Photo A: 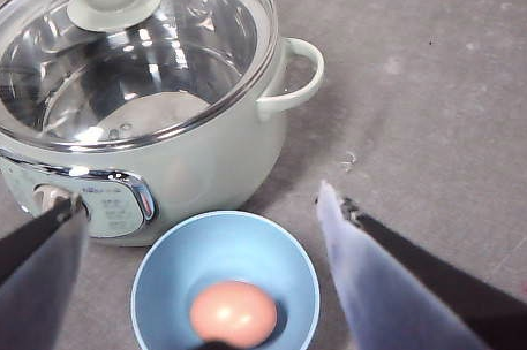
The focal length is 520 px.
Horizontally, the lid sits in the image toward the left.
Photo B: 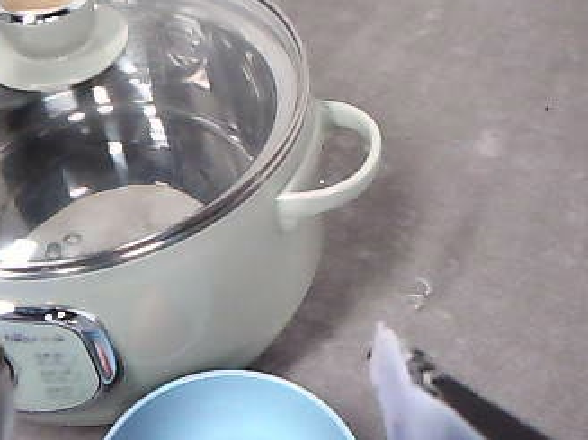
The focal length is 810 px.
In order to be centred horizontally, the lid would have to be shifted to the right.
